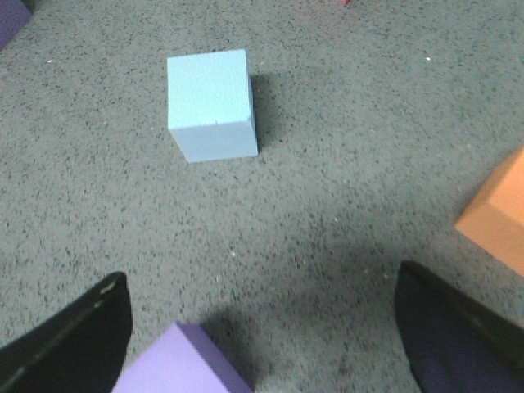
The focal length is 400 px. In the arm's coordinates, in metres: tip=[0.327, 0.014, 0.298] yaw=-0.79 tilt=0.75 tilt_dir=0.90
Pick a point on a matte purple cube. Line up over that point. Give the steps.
Matte purple cube: at (182, 362)
Going straight down, the gripper lands at: (298, 330)
Offset right in the picture ≈ -0.064 m
Offset up in the picture ≈ -0.019 m
Picture right, in the arm's axes = (cos(yaw), sin(yaw)) = (cos(-0.79), sin(-0.79)) = (0.704, -0.710)
Picture up, in the arm's axes = (-sin(yaw), cos(yaw)) = (0.710, 0.704)
Move = offset right × picture right + offset up × picture up = -0.064 × (0.704, -0.710) + (-0.019) × (0.710, 0.704) = (-0.059, 0.032) m
New position = tip + move = (0.327, 0.014) + (-0.059, 0.032) = (0.268, 0.046) m
Length of the move = √((-0.059)² + 0.032²) = 0.067 m
Lined up to begin with (within 0.02 m)? 0.067 ≥ 0.02, so no
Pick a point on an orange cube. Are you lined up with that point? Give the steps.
Orange cube: at (492, 221)
Going straight down, the gripper lands at: (298, 330)
Offset right in the picture ≈ 0.127 m
Offset up in the picture ≈ 0.061 m
Picture right, in the arm's axes = (cos(yaw), sin(yaw)) = (cos(-0.79), sin(-0.79)) = (0.704, -0.710)
Picture up, in the arm's axes = (-sin(yaw), cos(yaw)) = (0.710, 0.704)
Move = offset right × picture right + offset up × picture up = 0.127 × (0.704, -0.710) + 0.061 × (0.710, 0.704) = (0.133, -0.047) m
New position = tip + move = (0.327, 0.014) + (0.133, -0.047) = (0.460, -0.033) m
Length of the move = √(0.133² + (-0.047)²) = 0.141 m
Lined up (within 0.02 m)? 0.141 ≥ 0.02, so no
